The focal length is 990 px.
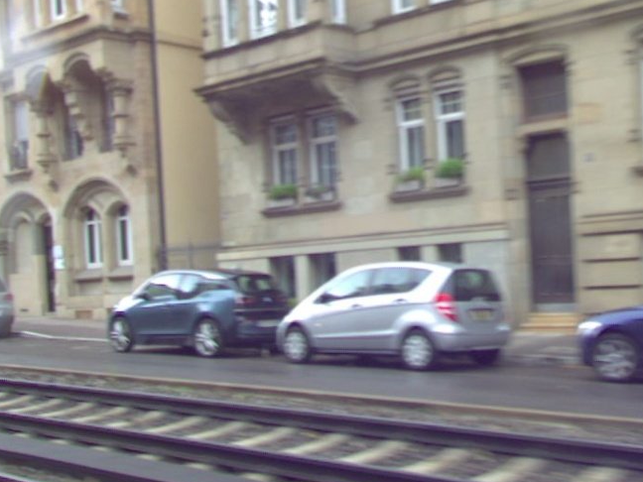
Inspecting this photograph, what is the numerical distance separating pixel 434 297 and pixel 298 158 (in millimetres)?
9030

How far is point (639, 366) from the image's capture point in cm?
1167

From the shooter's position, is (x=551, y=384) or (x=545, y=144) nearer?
(x=551, y=384)

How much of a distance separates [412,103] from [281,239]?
181 inches

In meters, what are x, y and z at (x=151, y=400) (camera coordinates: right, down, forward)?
(-1.79, 1.64, 10.60)

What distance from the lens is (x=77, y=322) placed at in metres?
29.1

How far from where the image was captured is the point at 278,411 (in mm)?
9983

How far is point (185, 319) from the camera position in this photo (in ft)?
58.9

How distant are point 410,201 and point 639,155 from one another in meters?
5.02

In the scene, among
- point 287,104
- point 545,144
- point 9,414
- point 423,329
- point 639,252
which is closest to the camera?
point 9,414

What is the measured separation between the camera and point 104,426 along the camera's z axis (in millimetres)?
9926

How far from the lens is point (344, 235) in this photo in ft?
70.6

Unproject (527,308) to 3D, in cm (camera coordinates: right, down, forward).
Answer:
(391, 126, 1851)

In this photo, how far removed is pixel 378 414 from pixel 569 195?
10.1 metres

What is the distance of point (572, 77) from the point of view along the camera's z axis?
1759cm

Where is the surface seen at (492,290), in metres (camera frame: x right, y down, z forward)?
(2.61, 0.72, 14.87)

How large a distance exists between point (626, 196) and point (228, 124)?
997 centimetres

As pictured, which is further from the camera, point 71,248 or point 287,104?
point 71,248

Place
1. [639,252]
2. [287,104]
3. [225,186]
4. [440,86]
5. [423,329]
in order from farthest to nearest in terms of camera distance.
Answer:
1. [225,186]
2. [287,104]
3. [440,86]
4. [639,252]
5. [423,329]

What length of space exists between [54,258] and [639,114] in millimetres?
20258

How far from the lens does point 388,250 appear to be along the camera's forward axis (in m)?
20.5

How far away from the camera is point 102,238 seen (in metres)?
28.5

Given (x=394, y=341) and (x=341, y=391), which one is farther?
(x=394, y=341)
